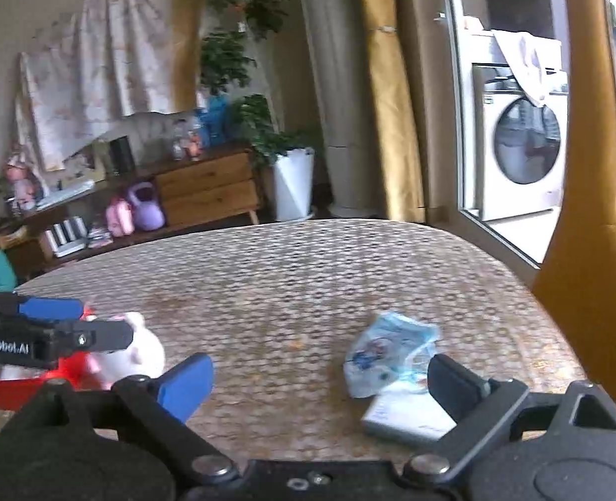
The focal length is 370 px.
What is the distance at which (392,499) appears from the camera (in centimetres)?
4.7

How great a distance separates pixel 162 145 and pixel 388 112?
1.30 m

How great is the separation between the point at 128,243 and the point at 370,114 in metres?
1.44

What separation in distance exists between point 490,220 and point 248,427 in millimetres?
1746

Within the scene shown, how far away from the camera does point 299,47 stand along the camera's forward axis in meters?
1.75

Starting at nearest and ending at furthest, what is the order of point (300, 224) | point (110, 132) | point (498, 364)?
point (498, 364) < point (300, 224) < point (110, 132)

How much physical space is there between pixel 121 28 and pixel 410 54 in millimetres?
1526

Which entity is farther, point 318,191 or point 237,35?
point 318,191

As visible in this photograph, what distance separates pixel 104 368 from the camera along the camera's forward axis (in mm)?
400

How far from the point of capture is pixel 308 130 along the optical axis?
6.405ft

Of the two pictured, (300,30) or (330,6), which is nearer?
(330,6)

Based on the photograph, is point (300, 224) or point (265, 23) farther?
point (265, 23)

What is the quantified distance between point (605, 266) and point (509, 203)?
133.0 cm

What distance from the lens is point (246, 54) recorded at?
5.643 ft

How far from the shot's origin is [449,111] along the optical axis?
148.0 cm

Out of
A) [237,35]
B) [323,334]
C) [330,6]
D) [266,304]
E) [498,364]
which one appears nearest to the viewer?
[498,364]

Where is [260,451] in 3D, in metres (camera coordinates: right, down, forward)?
(-0.050, 0.202, 0.332)

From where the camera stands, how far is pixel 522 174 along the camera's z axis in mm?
1676

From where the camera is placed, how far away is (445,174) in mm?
1635

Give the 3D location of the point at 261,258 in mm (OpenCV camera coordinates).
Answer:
(-88, 14, 709)

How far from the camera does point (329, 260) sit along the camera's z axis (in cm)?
65.8

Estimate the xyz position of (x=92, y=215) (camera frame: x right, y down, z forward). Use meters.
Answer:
(-1.291, -0.223, 1.951)

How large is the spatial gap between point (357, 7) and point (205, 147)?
3.637ft
